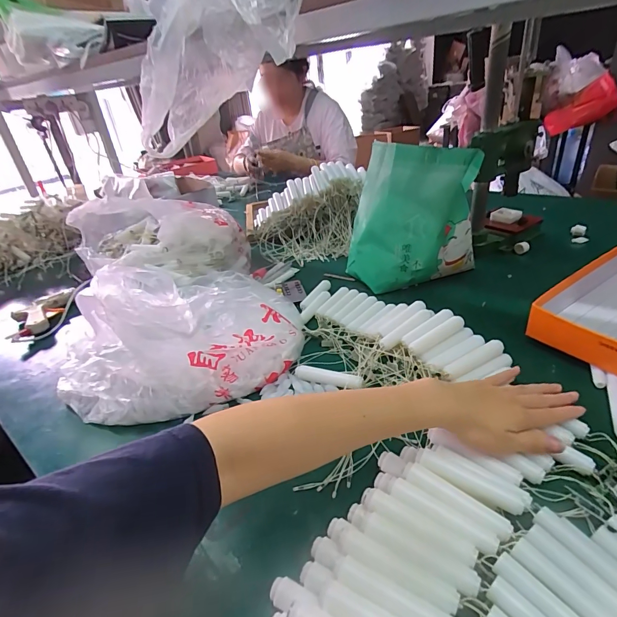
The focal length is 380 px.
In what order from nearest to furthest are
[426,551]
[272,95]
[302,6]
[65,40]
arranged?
[426,551], [302,6], [65,40], [272,95]

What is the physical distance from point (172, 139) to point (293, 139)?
108.6cm

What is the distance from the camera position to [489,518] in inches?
11.87

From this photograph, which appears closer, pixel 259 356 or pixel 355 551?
pixel 355 551

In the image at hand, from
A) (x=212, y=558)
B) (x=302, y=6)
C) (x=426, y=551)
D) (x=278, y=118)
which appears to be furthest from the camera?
(x=278, y=118)

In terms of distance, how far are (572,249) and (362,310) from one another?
46.7 centimetres

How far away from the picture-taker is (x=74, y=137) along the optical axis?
1.550 m

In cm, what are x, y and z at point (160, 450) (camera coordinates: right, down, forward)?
(-9.7, 9.3, 24.5)

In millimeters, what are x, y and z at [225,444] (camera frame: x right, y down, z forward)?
(-60, 98, 270)

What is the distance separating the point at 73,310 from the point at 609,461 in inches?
33.87

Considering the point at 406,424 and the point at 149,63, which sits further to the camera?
the point at 149,63

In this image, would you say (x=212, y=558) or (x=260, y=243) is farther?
(x=260, y=243)

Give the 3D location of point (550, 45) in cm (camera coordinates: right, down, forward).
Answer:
(122.0, -132.8, 189.3)

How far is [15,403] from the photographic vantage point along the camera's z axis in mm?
543

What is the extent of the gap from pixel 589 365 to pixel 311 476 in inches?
14.15

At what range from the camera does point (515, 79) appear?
0.661 meters

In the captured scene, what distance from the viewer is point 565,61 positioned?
197.0cm

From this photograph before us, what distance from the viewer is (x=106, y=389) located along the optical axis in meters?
0.491

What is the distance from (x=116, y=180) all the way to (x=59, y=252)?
0.907 ft

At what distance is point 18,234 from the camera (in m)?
1.026

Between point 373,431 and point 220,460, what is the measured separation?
0.130 metres

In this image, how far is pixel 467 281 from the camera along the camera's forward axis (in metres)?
0.689

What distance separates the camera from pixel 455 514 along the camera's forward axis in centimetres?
30.6
